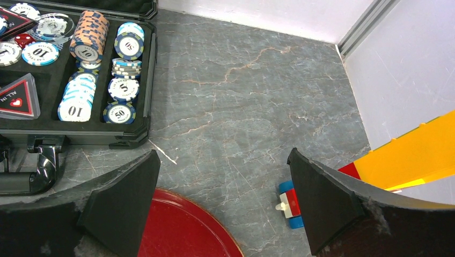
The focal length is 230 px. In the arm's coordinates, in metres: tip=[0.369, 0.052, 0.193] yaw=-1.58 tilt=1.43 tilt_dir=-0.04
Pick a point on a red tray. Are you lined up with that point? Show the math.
Red tray: at (184, 232)
Where the gripper would land if lowered vertically: (195, 208)
Gap right in the image ≈ -0.011 m
Gap up in the image ≈ -0.026 m
Image right, in the arm's axes = (cos(yaw), sin(yaw)) = (cos(-1.58), sin(-1.58)) = (-0.009, -1.000)
Image up, in the arm's axes = (-sin(yaw), cos(yaw)) = (1.000, -0.009)
Move = gap right · image right + gap up · image up = -0.011 · (-0.009, -1.000) + (-0.026) · (1.000, -0.009) = (-0.026, 0.011) m
Goal = tip + move = (0.369, 0.052) + (-0.026, 0.011) = (0.343, 0.063) m
Length of the move = √((-0.026)² + 0.011²) = 0.028 m
Lined up (within 0.02 m)? 0.028 ≥ 0.02, so no
